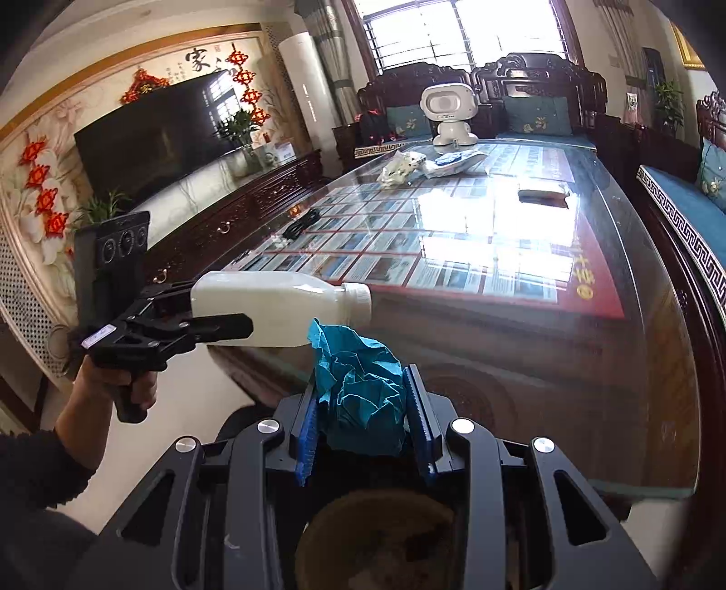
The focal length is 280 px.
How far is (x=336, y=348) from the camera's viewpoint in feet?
0.402

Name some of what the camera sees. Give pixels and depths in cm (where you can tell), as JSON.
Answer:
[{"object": "white packet", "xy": [454, 161], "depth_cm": 69.4}, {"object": "table", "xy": [626, 318]}, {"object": "crumpled wrapper", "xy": [402, 168], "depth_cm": 71.1}, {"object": "white plastic bottle", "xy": [272, 309]}, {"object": "crumpled blue paper ball", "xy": [363, 400], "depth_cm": 9.7}]

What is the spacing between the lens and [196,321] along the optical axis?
0.170m

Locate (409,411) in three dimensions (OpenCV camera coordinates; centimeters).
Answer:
(1.8, 3.9, 9.6)

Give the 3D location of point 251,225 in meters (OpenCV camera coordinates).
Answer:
(-0.756, -0.545, 1.764)

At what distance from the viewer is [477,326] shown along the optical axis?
0.291 meters

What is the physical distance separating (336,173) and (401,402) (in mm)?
2510

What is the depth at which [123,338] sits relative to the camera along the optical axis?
143 mm

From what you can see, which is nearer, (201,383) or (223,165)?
(201,383)

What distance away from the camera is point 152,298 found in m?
0.203

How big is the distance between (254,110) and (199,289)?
2.796 metres

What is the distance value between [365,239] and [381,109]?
2.360 metres

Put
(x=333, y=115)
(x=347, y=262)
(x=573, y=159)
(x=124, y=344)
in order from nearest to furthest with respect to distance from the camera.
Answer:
(x=124, y=344) < (x=347, y=262) < (x=573, y=159) < (x=333, y=115)

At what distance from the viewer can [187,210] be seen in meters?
1.857

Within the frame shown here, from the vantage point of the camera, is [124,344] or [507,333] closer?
[124,344]

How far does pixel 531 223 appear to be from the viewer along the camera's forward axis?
1.382ft

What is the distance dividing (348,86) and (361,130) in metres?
0.773

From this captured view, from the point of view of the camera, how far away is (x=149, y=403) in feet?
0.694
